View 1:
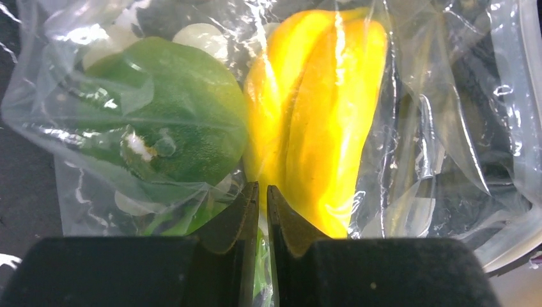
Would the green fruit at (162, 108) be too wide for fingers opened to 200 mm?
No
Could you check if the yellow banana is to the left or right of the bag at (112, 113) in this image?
right
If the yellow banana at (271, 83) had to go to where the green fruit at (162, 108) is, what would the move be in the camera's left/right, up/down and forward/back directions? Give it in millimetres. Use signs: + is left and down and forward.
(50, 13, -5)
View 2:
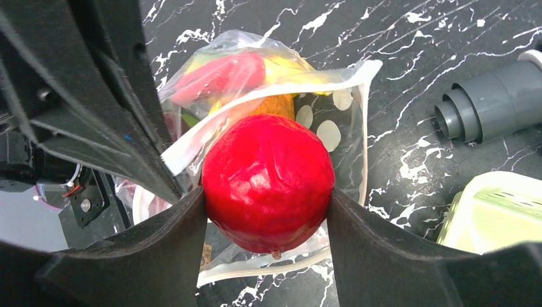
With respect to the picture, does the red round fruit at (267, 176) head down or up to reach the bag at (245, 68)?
up
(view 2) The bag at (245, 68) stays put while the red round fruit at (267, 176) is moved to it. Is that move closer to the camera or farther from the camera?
farther
